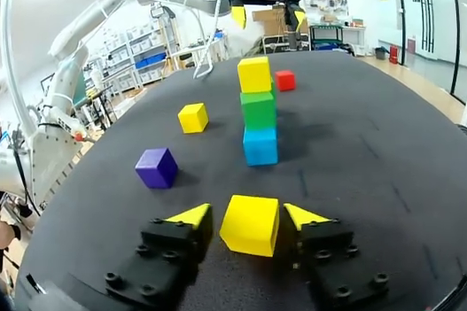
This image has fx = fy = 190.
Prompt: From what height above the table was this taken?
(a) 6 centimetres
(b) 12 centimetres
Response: (b) 12 centimetres

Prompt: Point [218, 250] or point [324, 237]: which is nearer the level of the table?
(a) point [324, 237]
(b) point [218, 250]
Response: (b) point [218, 250]

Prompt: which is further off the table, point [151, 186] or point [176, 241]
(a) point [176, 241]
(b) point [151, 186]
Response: (a) point [176, 241]

